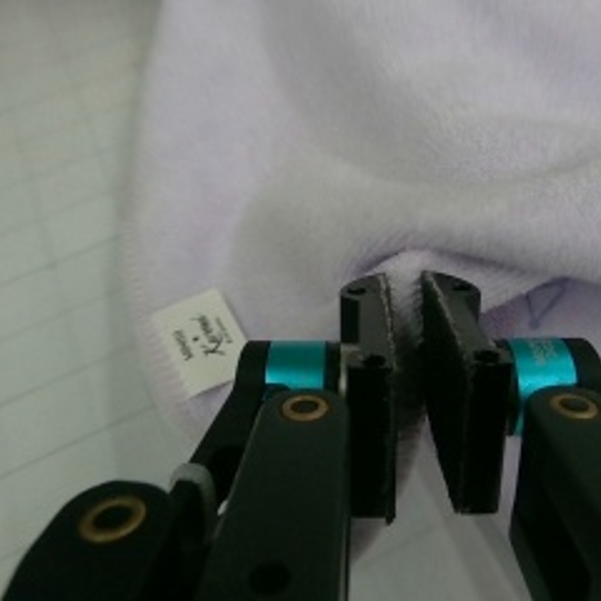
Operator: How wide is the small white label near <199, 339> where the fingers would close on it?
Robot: 0.7in.
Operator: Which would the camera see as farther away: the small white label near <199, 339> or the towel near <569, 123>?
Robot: The towel.
